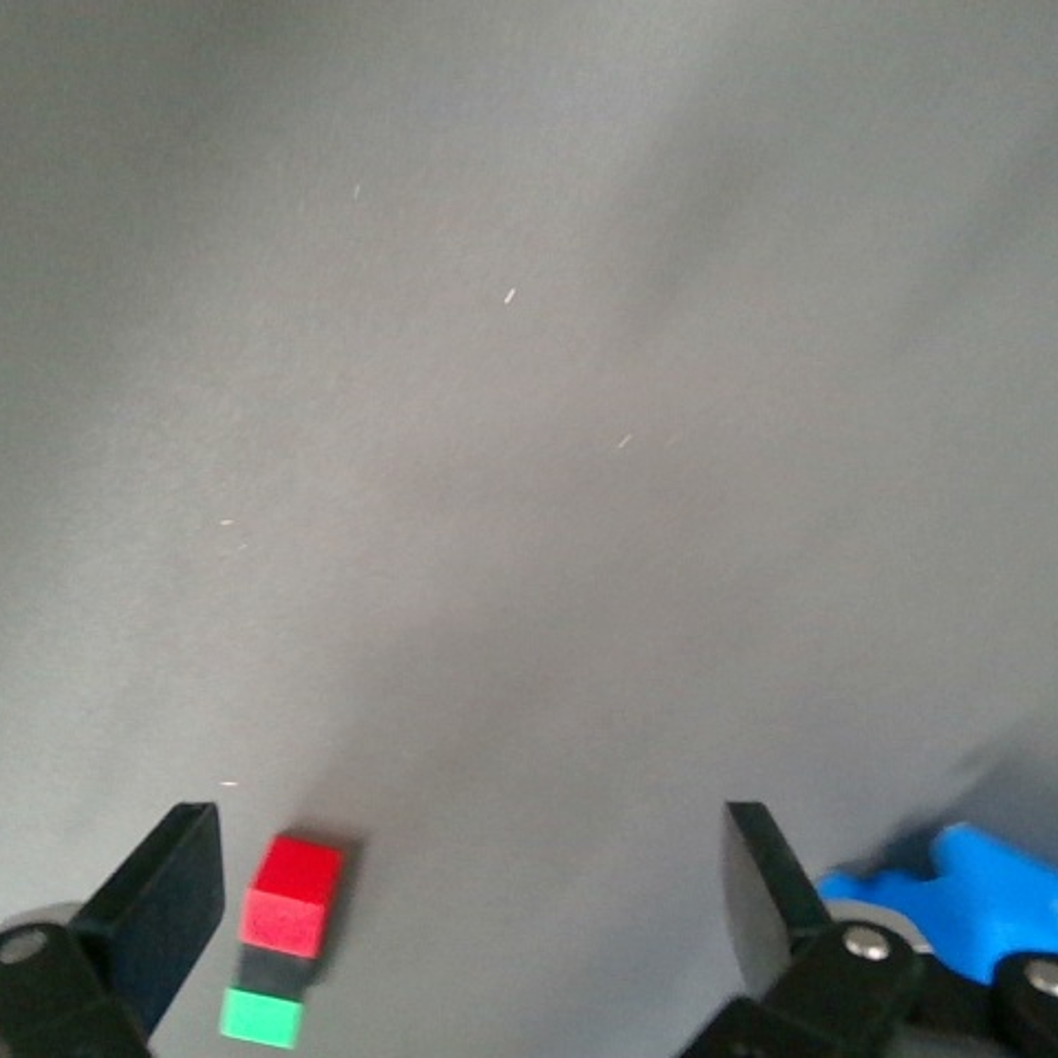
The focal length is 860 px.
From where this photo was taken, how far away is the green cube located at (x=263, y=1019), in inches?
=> Estimated at 16.0 in.
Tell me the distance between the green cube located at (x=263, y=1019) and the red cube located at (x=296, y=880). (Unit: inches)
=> It comes to 3.4 in.
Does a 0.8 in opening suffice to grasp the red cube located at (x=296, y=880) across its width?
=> no
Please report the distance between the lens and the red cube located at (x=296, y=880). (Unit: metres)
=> Estimated at 0.379 m.
